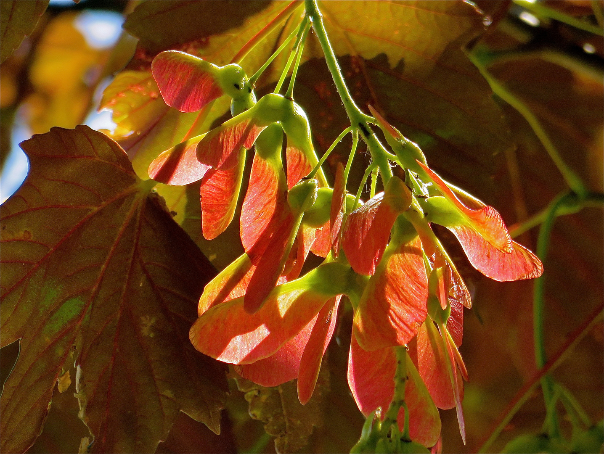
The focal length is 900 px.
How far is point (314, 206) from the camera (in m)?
0.211
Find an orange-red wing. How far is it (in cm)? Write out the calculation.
Position in the image: (261, 324)
Edges: (196, 348), (337, 289)
Apparent size = sqrt((337 - 196)^2 + (348 - 289)^2) = 153 px
Physical size ≈ 3.4 cm
Depth = focal length * physical size / apparent size = 900 * 3.4 / 153 = 20.0 cm
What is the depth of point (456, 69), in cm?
28.3
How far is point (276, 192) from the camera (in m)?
0.213
